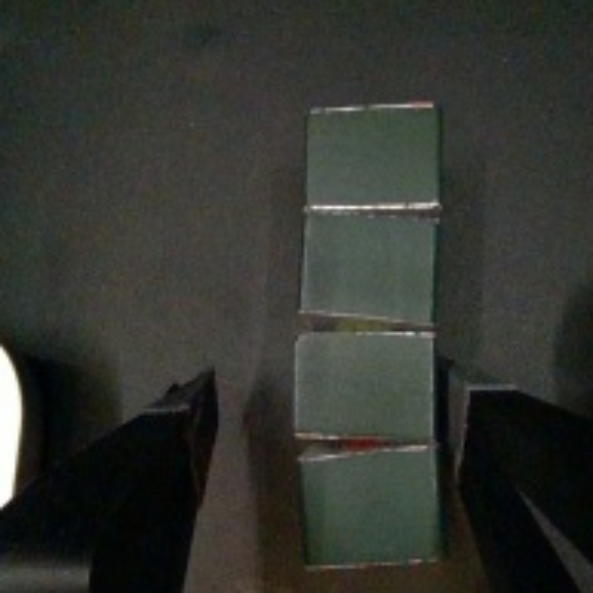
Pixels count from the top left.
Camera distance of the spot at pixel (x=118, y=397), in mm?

169

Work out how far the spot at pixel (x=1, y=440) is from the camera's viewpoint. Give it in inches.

5.2

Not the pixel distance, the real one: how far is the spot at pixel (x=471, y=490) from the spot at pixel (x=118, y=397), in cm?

11.8

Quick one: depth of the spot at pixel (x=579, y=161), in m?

0.152

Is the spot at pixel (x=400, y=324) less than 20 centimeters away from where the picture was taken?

yes

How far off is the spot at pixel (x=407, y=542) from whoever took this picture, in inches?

4.5

